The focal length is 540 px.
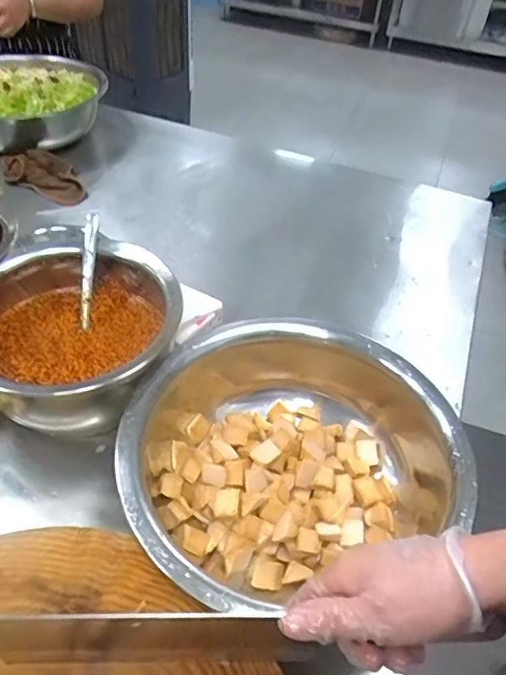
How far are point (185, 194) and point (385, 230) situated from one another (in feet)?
1.313

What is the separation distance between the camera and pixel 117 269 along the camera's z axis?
708 millimetres

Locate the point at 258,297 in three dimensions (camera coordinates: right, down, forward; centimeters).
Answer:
(0.9, -7.1, 93.8)

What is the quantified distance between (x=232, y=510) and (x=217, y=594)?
115 millimetres

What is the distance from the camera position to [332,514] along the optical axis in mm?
573

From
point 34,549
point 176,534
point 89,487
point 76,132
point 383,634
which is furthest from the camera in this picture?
point 76,132

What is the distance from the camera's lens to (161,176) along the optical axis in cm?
112.3

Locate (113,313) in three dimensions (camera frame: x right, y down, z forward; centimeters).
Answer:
(-18.2, -3.2, 70.4)

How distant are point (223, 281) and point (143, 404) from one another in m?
0.433

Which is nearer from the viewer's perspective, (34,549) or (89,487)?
(34,549)

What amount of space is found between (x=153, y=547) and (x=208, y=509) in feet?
0.377

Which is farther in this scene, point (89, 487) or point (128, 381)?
point (89, 487)

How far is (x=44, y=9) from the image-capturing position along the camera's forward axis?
4.129ft

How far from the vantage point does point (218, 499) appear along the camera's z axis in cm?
54.8

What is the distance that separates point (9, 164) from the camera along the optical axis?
1058 millimetres

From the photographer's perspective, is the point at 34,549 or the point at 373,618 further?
the point at 34,549

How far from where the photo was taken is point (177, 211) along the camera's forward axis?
1.043 m

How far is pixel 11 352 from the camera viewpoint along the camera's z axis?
0.639 meters

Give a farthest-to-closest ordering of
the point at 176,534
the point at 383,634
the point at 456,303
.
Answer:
the point at 456,303
the point at 176,534
the point at 383,634

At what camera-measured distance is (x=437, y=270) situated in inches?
37.70

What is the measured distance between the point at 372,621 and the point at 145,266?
488 mm

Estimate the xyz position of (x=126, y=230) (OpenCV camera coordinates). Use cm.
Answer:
(-23.7, -20.0, 100.6)

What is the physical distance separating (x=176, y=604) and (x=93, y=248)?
0.432 m
